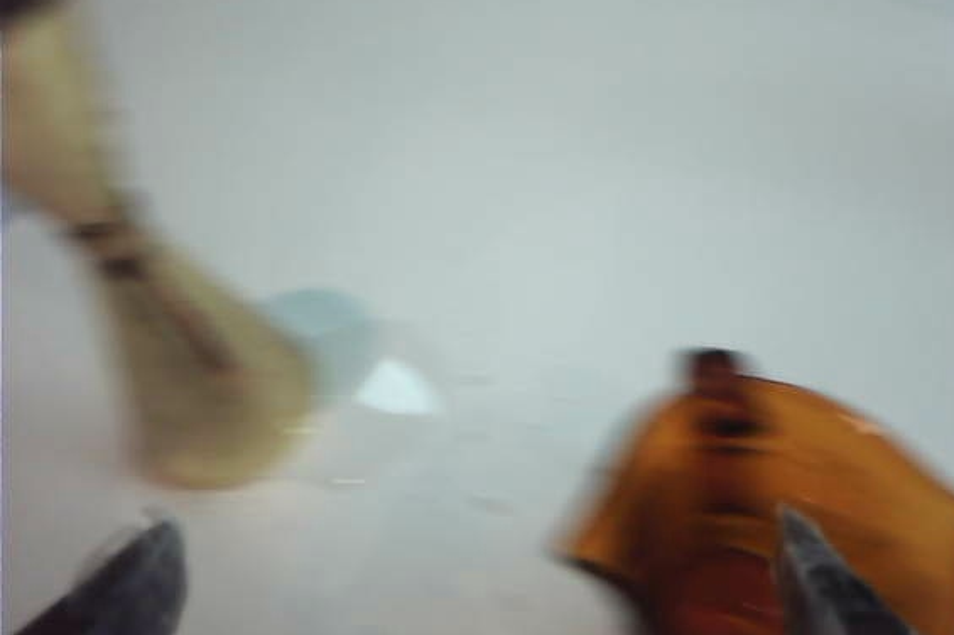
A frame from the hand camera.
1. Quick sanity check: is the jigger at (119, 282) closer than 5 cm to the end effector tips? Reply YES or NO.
NO
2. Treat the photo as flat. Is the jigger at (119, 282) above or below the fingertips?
above
